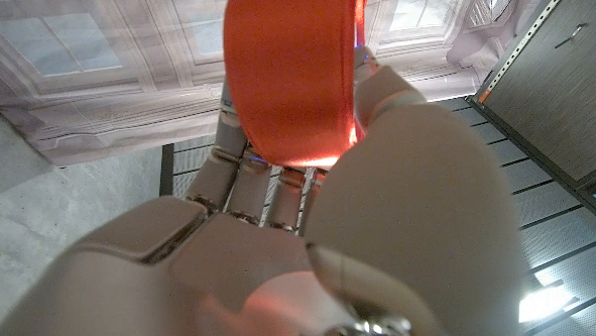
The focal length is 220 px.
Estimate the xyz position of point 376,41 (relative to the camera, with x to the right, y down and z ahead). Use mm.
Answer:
(240, -354, 691)

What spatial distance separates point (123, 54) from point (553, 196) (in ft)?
7.91

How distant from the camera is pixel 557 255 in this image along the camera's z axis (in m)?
1.30

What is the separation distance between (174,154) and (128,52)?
1.25m

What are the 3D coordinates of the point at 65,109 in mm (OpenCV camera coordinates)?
(-612, -141, 596)

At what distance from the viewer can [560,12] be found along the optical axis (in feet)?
4.72

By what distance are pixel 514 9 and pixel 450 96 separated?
0.29 metres

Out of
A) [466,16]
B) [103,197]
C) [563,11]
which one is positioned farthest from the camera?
[563,11]

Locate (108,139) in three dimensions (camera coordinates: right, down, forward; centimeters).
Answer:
(-57.3, -7.8, 68.3)

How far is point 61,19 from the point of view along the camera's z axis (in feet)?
1.55

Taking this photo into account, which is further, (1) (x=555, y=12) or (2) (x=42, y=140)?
(1) (x=555, y=12)

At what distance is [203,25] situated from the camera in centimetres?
54.5

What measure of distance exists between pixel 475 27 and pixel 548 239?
4.626 feet

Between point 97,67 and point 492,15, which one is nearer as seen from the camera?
point 97,67

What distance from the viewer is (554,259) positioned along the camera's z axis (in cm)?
129.2

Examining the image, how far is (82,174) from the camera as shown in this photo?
0.84 m

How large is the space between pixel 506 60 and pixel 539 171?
2.688ft

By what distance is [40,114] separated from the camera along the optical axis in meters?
0.59

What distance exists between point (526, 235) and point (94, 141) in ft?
7.24

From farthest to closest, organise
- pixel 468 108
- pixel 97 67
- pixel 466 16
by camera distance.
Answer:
pixel 468 108, pixel 466 16, pixel 97 67

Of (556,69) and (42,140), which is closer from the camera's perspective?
(42,140)

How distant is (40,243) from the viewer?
62.7 centimetres

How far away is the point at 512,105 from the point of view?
1761 mm
